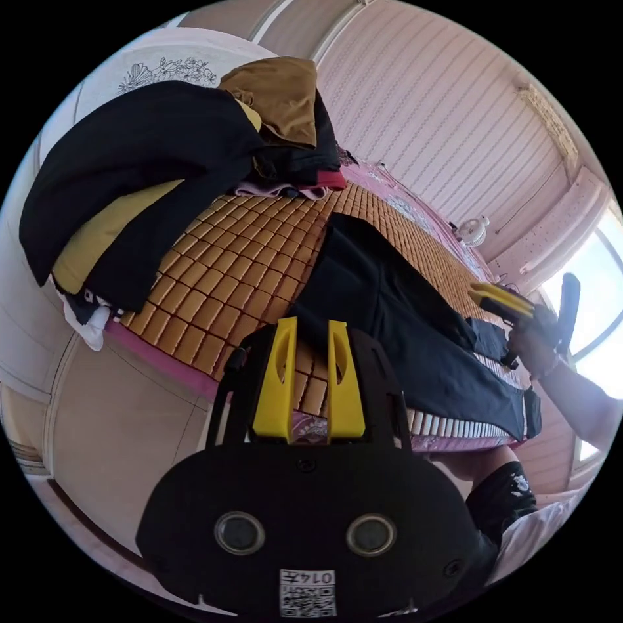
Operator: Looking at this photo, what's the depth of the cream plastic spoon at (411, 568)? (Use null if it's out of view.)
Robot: null
Operator: From where this photo was taken, how far away is the mat at (232, 273)? (Use null if it's out of view.)
Robot: 0.223 m
Operator: I want to know how far pixel (410, 195) is from the camera.
Robot: 1.182 m
